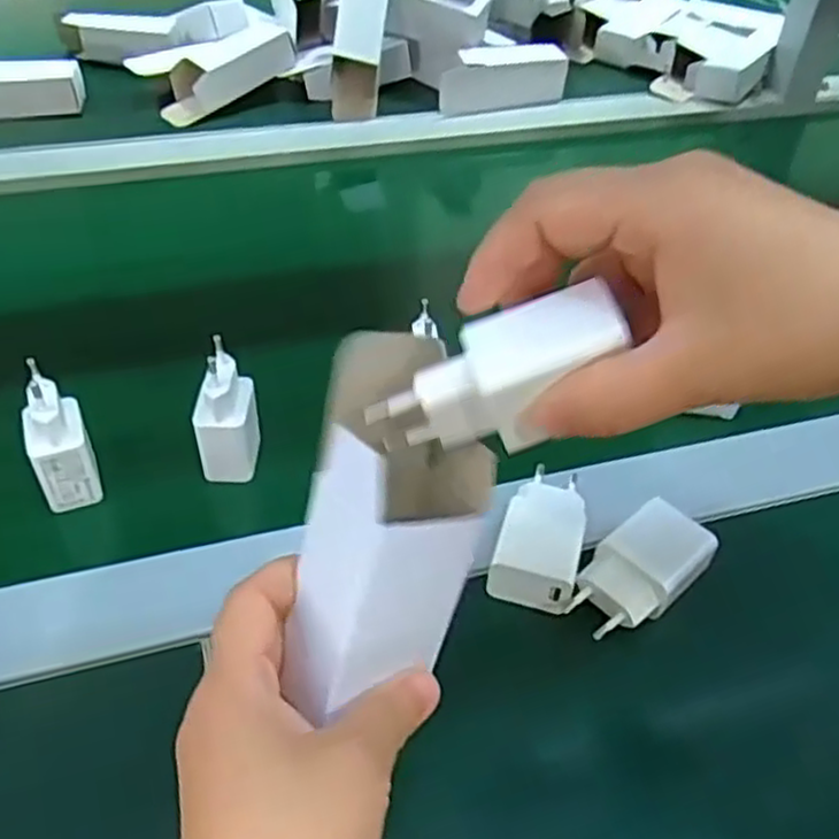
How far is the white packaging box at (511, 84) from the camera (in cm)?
79.1
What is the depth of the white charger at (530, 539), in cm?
40.7
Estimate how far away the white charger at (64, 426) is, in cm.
42.3
